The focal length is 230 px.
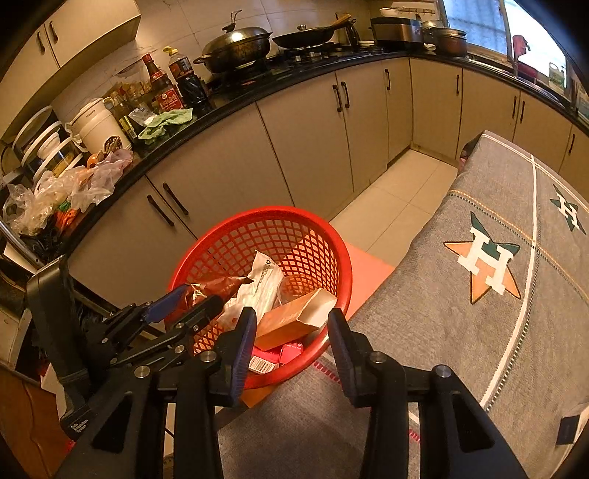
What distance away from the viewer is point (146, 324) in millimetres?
180

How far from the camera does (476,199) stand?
0.204m

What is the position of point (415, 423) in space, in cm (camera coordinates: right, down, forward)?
(9.1, 12.4, 11.1)

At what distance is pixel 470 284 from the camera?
6.21 inches

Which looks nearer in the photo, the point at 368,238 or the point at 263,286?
the point at 263,286

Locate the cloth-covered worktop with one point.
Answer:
(479, 332)

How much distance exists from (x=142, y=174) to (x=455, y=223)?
2.186 feet

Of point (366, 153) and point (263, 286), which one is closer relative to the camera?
point (263, 286)

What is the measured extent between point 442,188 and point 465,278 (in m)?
1.327

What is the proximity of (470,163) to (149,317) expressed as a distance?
456 mm

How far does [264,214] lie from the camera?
28.0 centimetres

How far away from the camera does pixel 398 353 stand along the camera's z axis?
147 millimetres

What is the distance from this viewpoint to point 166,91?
1.676 ft

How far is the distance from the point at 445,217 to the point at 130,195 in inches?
26.79

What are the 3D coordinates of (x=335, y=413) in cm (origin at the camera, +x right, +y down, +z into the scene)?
(3.4, 11.8, 13.4)

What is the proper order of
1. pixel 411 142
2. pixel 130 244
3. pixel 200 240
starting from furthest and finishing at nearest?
pixel 411 142
pixel 130 244
pixel 200 240

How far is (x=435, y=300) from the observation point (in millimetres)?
161

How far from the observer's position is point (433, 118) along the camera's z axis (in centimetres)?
106.8
